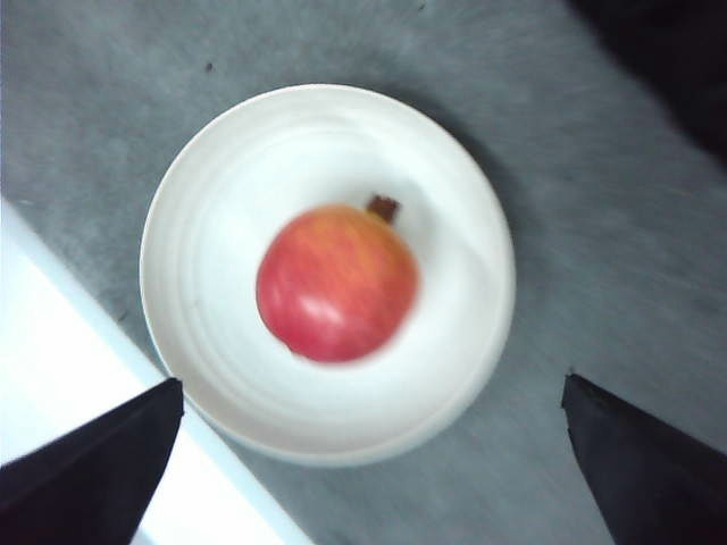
Prompt: Report the depth value at the spot at pixel <478, 76>.
Response: 27.3 cm

Prompt: dist the spot at pixel <210, 379> to the spot at pixel <210, 132>?
Response: 14.1 cm

Prompt: please estimate depth for the spot at pixel <397, 304>
Response: 23.0 cm

Prompt: Of the spot at pixel <695, 87> and the spot at pixel <210, 132>, which one is farther from the camera?
Response: The spot at pixel <210, 132>

Prompt: Say whether the spot at pixel <471, 370> is located less than 58 cm from the camera that shot this.
Response: Yes

Prompt: Which of the two, the spot at pixel <116, 517> or the spot at pixel <210, 379>, is further from the camera?
Response: The spot at pixel <210, 379>

Prompt: What's the distance between the spot at pixel <397, 304> and the spot at pixel <471, 370>?
Response: 6.8 cm

